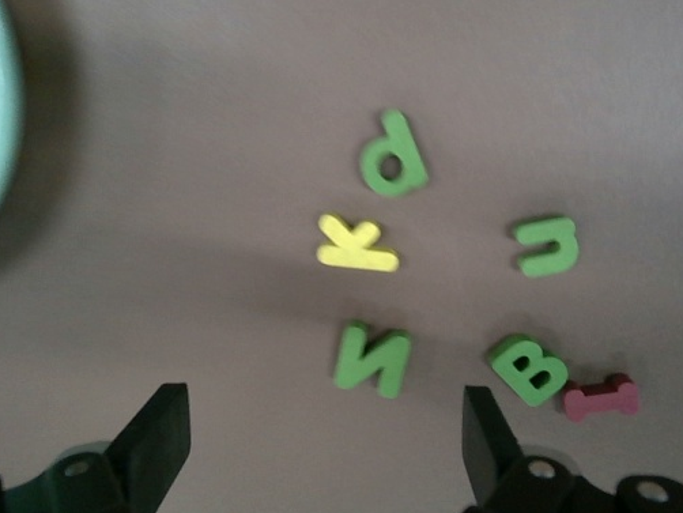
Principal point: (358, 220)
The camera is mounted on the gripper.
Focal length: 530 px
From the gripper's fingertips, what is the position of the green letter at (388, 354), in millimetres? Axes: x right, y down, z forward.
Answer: (24, -2, 73)
